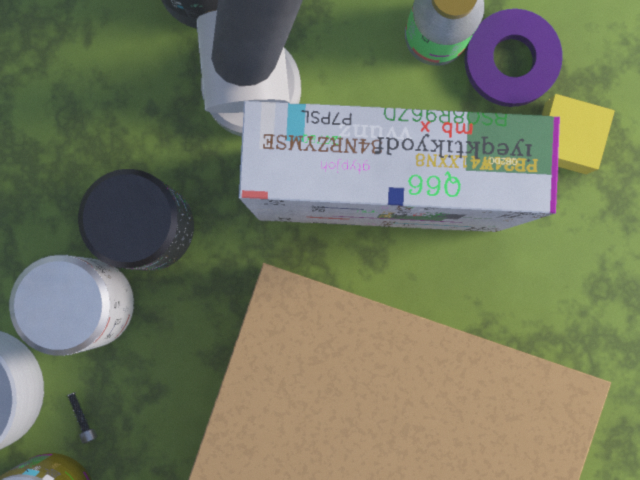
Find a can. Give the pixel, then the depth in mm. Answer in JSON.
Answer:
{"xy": [135, 221], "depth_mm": 874}

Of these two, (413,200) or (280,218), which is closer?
(413,200)

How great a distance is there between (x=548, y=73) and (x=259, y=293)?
274 mm

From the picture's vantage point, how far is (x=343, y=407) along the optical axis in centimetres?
90.2

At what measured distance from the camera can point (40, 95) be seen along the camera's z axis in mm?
1000

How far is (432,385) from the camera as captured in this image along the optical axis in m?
0.903

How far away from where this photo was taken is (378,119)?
746 mm

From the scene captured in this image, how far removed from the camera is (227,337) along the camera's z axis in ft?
3.259

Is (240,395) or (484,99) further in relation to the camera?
(484,99)

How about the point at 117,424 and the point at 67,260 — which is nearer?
the point at 67,260

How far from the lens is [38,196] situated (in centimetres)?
99.7

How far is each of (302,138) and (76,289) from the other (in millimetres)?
216

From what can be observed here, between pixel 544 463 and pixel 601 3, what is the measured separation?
350mm

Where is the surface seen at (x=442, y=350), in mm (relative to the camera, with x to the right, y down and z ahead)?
(83, 75, 904)

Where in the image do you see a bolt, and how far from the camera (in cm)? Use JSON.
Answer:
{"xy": [82, 421], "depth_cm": 98.1}

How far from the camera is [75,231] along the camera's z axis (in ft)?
3.268

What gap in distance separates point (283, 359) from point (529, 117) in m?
0.260

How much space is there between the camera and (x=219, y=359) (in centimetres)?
99.3

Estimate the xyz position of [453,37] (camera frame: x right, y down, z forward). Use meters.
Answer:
(0.090, -0.136, 0.897)
